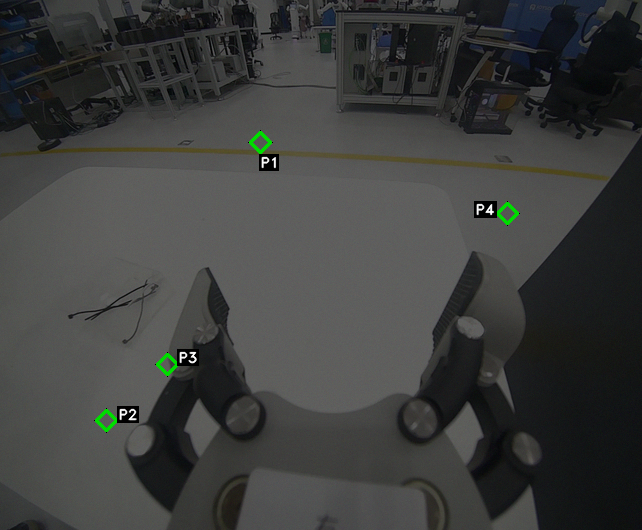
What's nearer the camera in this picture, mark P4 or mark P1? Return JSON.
{"value": "mark P4"}
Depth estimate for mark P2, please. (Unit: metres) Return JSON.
{"value_m": 0.23}
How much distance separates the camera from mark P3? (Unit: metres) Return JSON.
{"value_m": 0.27}
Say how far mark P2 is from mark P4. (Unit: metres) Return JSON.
{"value_m": 2.01}
